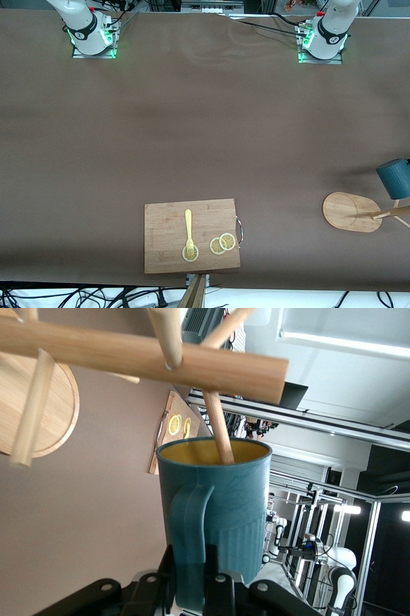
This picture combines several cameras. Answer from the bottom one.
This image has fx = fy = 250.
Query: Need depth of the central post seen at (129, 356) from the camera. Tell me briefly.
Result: The distance between the lens and the central post seen at (129, 356) is 14.6 cm.
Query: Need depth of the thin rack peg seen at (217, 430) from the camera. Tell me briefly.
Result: The distance between the lens and the thin rack peg seen at (217, 430) is 15.3 cm.
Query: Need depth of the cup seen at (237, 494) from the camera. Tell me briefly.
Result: The distance between the lens and the cup seen at (237, 494) is 13.8 cm.
